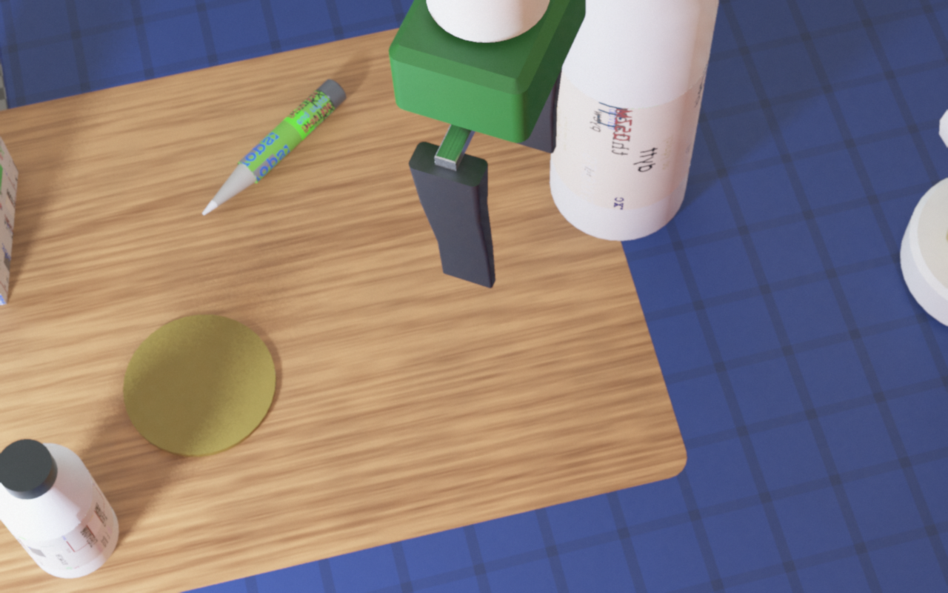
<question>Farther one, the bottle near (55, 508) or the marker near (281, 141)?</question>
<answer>the marker</answer>
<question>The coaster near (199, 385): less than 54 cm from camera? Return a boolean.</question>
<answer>false</answer>
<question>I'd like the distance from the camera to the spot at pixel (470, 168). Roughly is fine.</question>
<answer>65 cm</answer>
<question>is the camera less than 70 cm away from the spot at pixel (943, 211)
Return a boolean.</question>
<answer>false</answer>
